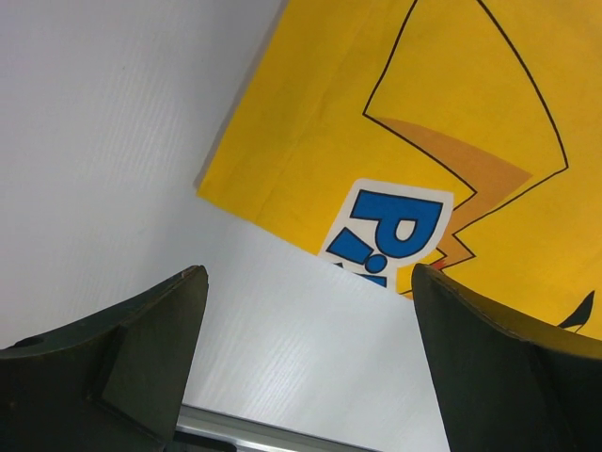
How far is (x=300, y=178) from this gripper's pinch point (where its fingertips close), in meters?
0.114

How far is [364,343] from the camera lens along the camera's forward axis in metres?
0.324

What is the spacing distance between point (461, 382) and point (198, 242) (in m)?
0.209

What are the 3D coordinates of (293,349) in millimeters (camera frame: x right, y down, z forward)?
(-10, 108, 322)

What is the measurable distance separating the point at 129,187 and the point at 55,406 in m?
0.206

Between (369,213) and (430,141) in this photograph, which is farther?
(369,213)

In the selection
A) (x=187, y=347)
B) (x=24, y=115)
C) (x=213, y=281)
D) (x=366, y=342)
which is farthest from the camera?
(x=366, y=342)

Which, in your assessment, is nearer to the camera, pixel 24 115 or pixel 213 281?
pixel 24 115

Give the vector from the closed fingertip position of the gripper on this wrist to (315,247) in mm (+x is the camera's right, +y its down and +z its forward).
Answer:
(6, -4, 127)

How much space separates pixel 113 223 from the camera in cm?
25.7

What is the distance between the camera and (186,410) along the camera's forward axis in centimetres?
34.7

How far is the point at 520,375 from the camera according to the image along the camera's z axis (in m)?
0.071

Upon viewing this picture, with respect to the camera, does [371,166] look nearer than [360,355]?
Yes

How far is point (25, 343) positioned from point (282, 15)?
0.200 m

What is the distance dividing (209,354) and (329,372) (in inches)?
4.33

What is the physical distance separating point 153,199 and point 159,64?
8.7cm

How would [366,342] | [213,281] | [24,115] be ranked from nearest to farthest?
[24,115] < [213,281] < [366,342]

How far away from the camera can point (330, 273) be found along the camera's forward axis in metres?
0.288

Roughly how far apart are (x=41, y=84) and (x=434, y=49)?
0.235m

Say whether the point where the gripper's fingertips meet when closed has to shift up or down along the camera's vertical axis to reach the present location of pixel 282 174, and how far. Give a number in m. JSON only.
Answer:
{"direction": "up", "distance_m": 0.054}

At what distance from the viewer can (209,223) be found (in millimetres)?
262

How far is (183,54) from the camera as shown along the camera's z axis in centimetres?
21.3

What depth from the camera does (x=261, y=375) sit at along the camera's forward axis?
33.3cm

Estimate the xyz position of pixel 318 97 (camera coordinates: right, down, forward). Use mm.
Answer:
(8, -80, 228)

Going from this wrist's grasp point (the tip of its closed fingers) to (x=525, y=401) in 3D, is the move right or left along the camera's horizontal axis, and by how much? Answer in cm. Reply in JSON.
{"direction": "right", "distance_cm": 4.1}

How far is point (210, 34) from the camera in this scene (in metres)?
0.209

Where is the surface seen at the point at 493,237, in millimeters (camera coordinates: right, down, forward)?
(145, 9, 283)
